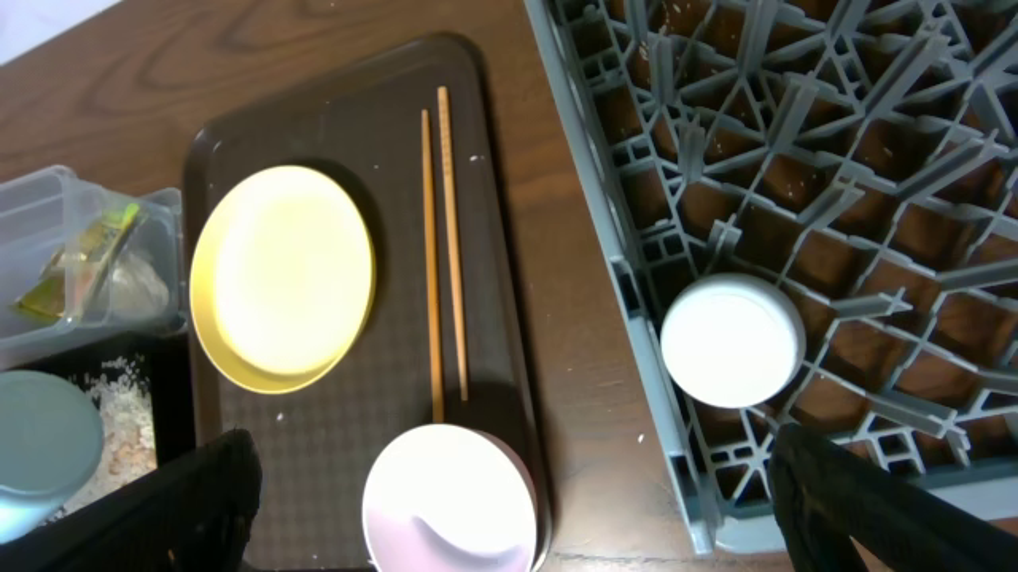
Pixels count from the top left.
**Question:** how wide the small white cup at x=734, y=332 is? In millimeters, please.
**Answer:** Around 57 mm

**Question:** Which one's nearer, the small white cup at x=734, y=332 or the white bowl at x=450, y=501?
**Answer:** The small white cup

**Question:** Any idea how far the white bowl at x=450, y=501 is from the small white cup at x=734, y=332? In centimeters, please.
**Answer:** Around 23.6 cm

